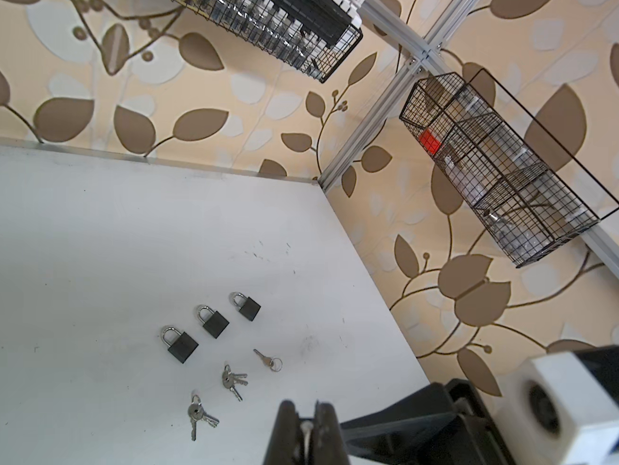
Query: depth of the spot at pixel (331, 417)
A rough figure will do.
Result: 3 in
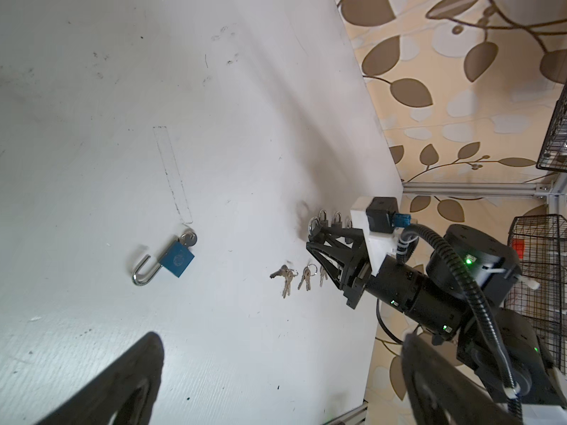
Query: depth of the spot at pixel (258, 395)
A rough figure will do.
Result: 14 in
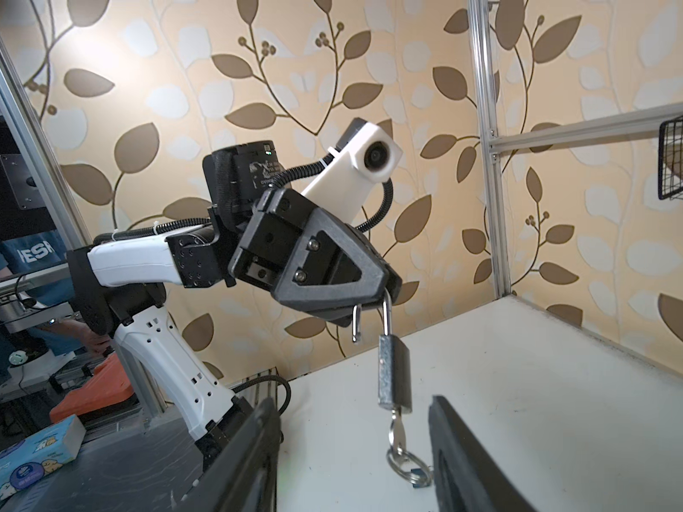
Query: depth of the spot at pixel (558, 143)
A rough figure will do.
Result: 23 in
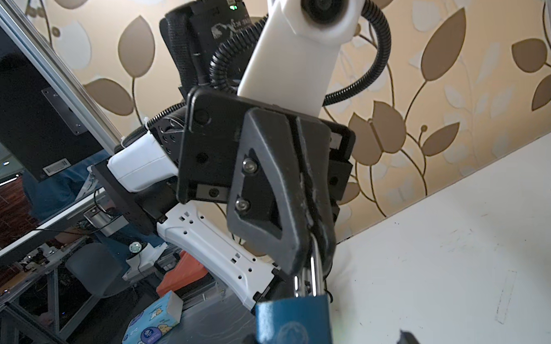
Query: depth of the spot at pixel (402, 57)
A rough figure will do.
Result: 24 in
